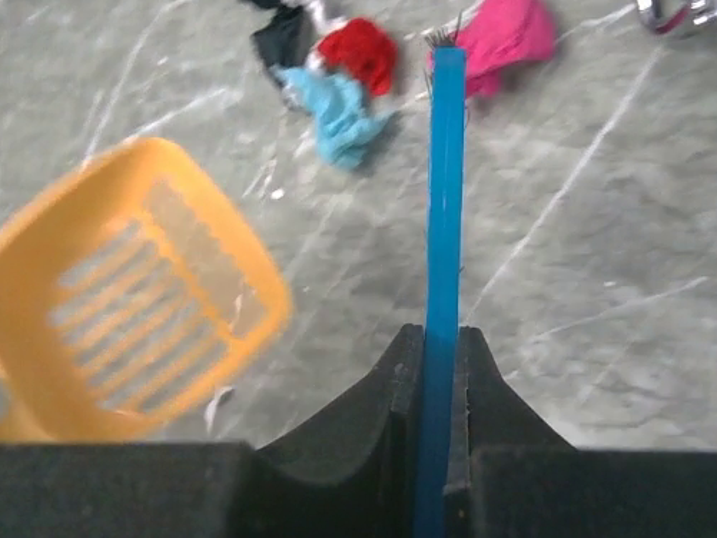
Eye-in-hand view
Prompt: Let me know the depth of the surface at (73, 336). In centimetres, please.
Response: about 28.3 centimeters

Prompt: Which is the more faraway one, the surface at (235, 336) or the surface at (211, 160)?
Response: the surface at (211, 160)

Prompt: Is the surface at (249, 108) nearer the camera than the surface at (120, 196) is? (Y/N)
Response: N

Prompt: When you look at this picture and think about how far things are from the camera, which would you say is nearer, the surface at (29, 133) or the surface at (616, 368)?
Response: the surface at (616, 368)

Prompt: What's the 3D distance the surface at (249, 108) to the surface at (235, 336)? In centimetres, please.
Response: about 18.9 centimeters

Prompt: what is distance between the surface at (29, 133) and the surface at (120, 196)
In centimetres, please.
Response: about 25.7 centimeters

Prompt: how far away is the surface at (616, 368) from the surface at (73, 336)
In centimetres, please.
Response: about 24.8 centimeters

